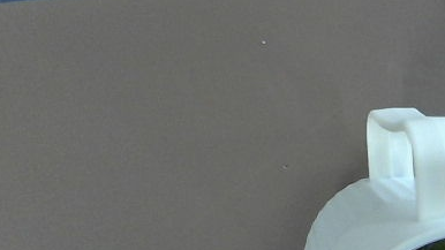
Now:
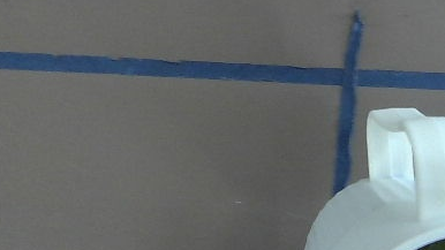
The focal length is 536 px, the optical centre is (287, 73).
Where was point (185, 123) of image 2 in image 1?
out of view
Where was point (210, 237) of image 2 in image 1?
out of view
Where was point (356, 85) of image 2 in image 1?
out of view
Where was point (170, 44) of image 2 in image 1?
out of view
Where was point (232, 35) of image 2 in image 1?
out of view
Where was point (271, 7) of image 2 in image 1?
out of view
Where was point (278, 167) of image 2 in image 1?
out of view
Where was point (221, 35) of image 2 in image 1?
out of view
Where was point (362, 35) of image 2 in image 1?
out of view
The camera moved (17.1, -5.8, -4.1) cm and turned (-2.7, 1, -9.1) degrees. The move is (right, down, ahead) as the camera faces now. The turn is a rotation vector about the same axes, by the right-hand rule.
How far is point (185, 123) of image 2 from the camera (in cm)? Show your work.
Same point in image 1: out of view, so can't triangulate
Estimated depth ≈ 30.4 cm
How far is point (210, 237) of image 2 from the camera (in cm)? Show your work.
Same point in image 1: out of view, so can't triangulate
Estimated depth ≈ 30.6 cm
